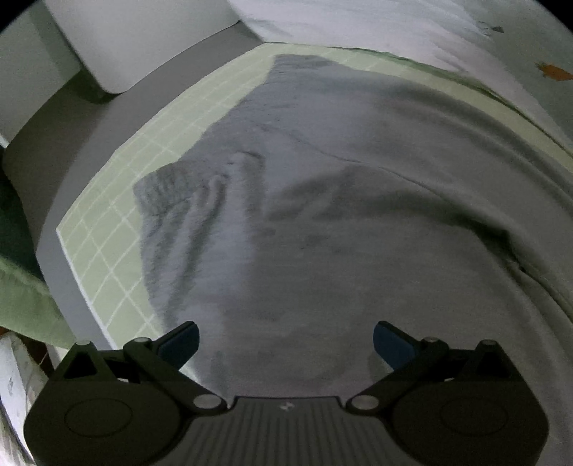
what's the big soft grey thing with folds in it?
a piece of clothing
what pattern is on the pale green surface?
a grid of light lines
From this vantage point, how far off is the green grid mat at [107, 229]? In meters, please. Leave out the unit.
0.252
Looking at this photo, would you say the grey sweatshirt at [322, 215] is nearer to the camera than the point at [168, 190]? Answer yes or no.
Yes.
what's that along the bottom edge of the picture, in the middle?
it's the black gripper, with its two rounded fingers sticking up.
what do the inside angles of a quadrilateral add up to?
they add up to 360 degrees.
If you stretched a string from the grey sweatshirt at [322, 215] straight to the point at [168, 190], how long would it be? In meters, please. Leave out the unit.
0.160
